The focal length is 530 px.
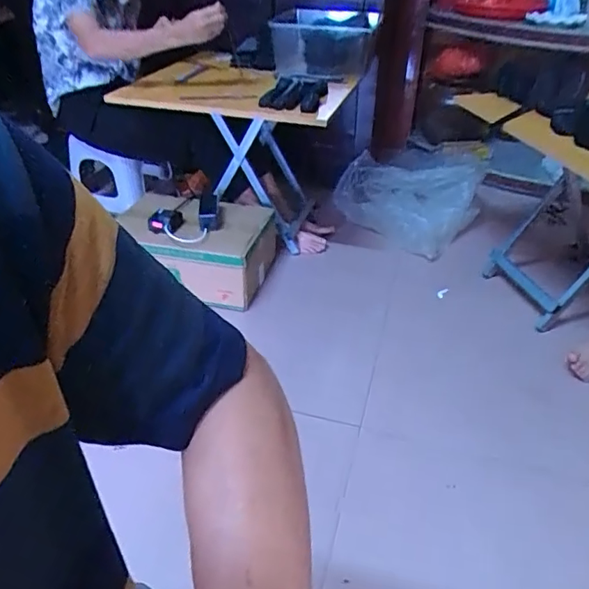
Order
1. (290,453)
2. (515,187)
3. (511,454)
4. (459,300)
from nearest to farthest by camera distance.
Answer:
1. (290,453)
2. (511,454)
3. (459,300)
4. (515,187)

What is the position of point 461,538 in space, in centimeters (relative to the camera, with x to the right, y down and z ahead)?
(33.3, 48.7, 104.8)

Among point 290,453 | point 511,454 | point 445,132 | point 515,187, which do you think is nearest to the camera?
point 290,453

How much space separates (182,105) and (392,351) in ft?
3.165

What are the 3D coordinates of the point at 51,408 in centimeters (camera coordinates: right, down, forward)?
(-12.0, 5.6, 25.9)

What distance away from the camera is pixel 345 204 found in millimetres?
1724

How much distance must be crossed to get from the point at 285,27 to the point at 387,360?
3.360ft

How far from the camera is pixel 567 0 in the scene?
5.948 feet

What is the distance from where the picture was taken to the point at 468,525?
1057 mm

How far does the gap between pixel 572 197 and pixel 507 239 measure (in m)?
0.484

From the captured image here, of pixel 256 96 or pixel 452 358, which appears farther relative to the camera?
pixel 452 358

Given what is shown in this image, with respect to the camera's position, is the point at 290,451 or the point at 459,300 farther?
the point at 459,300

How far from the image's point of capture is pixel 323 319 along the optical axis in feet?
5.887

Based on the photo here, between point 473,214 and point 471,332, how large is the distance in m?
0.728

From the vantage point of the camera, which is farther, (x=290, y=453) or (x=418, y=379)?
(x=418, y=379)

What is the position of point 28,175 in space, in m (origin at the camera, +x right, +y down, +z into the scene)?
(-0.119, -0.053, 0.234)

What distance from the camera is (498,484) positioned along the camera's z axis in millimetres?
1089

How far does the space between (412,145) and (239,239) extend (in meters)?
1.056

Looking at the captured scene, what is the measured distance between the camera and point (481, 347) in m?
1.485

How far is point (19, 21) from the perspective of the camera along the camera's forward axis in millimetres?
1830

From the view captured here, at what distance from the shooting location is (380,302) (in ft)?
5.515

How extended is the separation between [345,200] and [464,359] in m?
0.622

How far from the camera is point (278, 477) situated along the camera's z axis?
1.024ft
